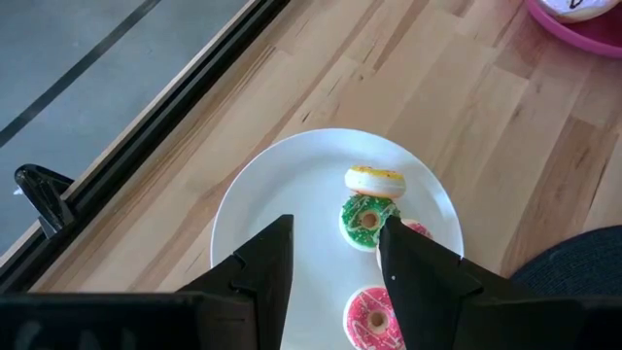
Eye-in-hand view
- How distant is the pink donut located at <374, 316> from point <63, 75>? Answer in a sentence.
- The estimated distance from the pink donut located at <374, 316> to point <63, 75> is 205.8 centimeters.
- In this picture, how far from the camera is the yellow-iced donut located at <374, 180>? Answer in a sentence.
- Relative to the camera, the yellow-iced donut located at <374, 180> sits at a depth of 25.9 centimeters.
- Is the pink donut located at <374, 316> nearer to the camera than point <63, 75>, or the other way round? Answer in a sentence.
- Measured from the camera, the closer of point <63, 75> and the pink donut located at <374, 316> is the pink donut located at <374, 316>.
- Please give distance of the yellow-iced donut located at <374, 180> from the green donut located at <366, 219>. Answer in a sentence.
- Measured point to point, the yellow-iced donut located at <374, 180> and the green donut located at <366, 219> are 3.4 centimeters apart.
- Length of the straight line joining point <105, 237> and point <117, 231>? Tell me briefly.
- Between point <105, 237> and point <117, 231>, the distance is 1.2 centimeters.
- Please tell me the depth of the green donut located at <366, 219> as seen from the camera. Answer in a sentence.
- Along the camera's viewing axis, the green donut located at <366, 219> is 26.7 centimeters out.
